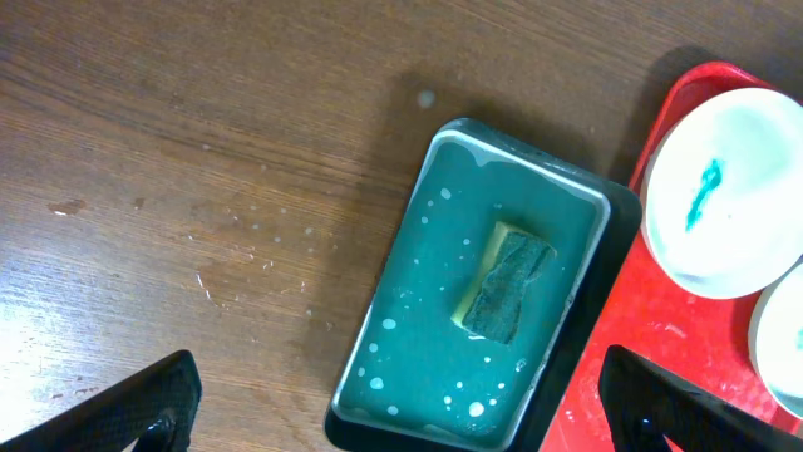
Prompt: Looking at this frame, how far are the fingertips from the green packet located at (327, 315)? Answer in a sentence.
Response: I can't find the green packet in this picture.

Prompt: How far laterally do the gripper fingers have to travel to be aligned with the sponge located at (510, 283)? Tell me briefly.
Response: 3.6 inches right.

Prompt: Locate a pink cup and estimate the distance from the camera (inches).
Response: I can't find the pink cup in this picture.

